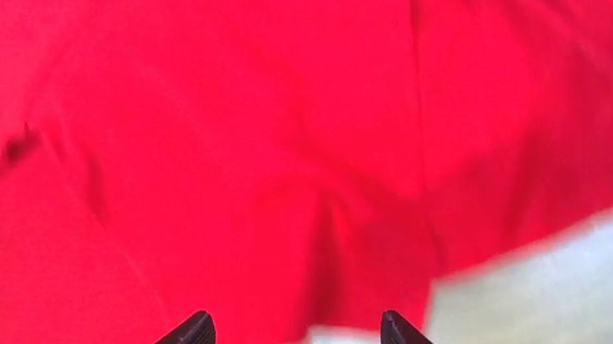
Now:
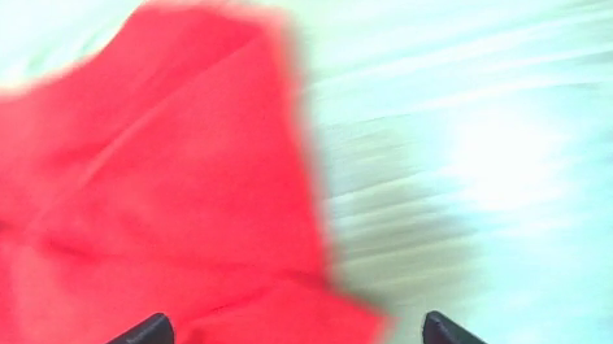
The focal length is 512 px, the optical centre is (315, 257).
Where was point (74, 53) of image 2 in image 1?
out of view
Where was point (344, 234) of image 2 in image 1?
out of view
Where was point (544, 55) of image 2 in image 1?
out of view
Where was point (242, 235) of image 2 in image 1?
out of view
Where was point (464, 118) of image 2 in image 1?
out of view
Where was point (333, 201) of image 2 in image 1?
out of view
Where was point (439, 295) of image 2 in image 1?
out of view
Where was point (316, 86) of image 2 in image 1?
out of view
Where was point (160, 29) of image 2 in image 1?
out of view
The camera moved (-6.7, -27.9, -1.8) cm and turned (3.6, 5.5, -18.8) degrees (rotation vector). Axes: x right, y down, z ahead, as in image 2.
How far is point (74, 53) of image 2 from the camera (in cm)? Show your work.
Same point in image 1: out of view, so can't triangulate
Depth ≈ 23.8 cm
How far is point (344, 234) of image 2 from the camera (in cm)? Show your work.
Same point in image 1: out of view, so can't triangulate
Depth ≈ 22.4 cm
